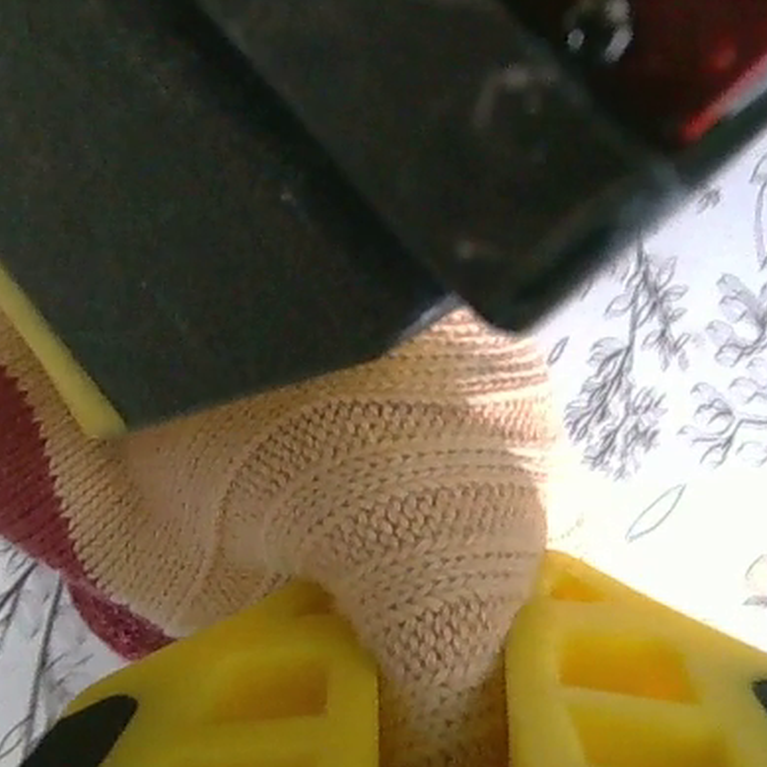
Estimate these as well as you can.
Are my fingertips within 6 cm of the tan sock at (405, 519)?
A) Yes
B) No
A) Yes
